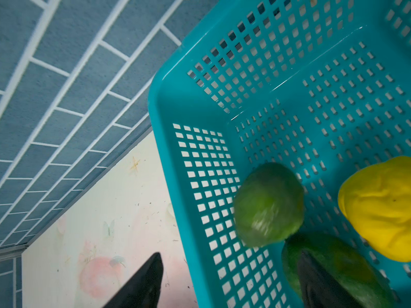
How far must the end effector travel sideways and vertically to aim directly at the dark green fruit at 350,266 in centimeters? A rough figure will do. Reply in plain English.

9 centimeters to the right and 4 centimeters down to line up with the dark green fruit at 350,266.

How far must the end effector travel sideways and vertically to aim directly at the yellow fruit at 406,207 in centimeters? A rough figure will do. Answer in a sentence.

You'd go 12 centimeters to the right and 1 centimeter up.

Robot, how far forward along the gripper's pointing direction is the dark green fruit at 350,266 from your fingertips in centimeters? A rough figure will do. Tell me briefly.

2 centimeters in the pointing direction.

